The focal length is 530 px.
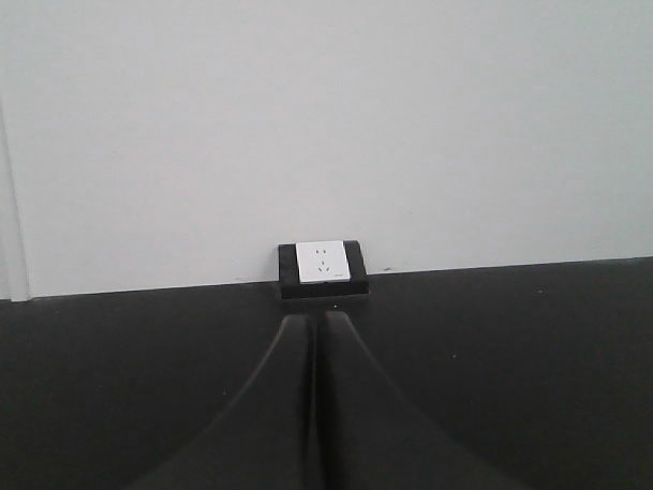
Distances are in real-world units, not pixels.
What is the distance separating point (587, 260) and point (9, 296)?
1.065 m

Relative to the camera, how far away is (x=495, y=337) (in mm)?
757

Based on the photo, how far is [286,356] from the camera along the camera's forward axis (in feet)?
0.309

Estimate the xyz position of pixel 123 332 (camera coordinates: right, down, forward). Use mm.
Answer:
(-294, 128, 771)

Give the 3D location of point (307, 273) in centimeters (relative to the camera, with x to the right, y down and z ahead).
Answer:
(-3.3, 5.0, 90.4)

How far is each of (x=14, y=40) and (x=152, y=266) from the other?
1.375 ft

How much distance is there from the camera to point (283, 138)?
0.898 m

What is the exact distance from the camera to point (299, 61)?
863 mm

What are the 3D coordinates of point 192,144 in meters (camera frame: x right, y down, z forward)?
(-0.226, -0.170, 0.878)

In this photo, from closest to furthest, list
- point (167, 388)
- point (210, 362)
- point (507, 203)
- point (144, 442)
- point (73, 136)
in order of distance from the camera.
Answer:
point (144, 442) < point (167, 388) < point (210, 362) < point (73, 136) < point (507, 203)

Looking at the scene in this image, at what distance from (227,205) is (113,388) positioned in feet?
1.260

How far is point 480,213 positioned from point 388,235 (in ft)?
0.588

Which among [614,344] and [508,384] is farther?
[614,344]

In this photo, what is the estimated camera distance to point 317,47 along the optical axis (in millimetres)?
861

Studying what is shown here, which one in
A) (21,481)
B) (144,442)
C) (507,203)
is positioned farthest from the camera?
(507,203)

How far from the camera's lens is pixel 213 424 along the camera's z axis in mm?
73

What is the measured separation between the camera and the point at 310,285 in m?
0.892

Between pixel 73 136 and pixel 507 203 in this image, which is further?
pixel 507 203

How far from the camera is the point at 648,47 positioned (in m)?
0.943

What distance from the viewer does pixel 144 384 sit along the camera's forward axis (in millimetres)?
638

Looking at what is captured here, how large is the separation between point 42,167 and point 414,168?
633mm

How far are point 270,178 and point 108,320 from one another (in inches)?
13.66

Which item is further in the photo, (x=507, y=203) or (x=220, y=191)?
(x=507, y=203)
